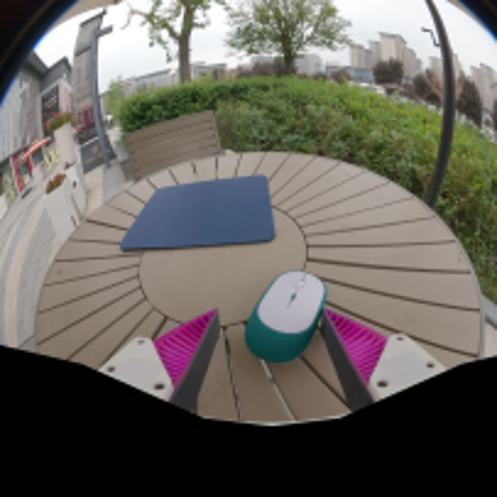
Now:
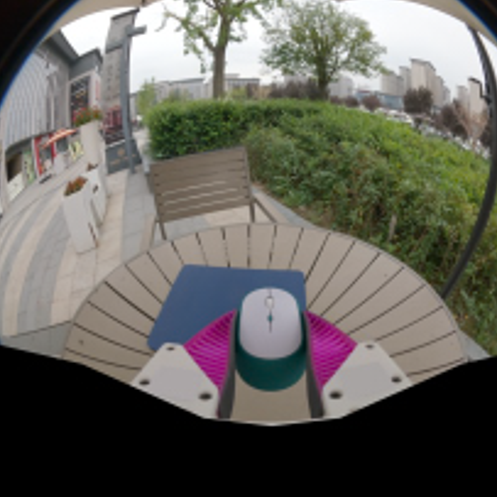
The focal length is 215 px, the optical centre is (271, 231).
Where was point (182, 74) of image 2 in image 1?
[148, 69]
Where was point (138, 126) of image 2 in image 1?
[109, 124]
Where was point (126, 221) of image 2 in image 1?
hidden
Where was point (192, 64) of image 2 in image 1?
[158, 57]
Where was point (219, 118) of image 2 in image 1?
[187, 101]
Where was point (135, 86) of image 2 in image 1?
[104, 87]
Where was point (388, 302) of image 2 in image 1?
[352, 192]
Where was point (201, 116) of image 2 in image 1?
[170, 100]
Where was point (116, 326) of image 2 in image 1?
[92, 246]
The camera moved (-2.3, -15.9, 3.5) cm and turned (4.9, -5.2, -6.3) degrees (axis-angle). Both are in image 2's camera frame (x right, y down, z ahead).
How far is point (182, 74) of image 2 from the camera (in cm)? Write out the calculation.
Same point in image 1: (148, 69)
Lens distortion: too large to triangulate
Depth by eye ≈ 334.8 cm
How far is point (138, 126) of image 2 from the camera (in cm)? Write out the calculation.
Same point in image 1: (109, 124)
Lens distortion: too large to triangulate
Depth by eye ≈ 356.6 cm
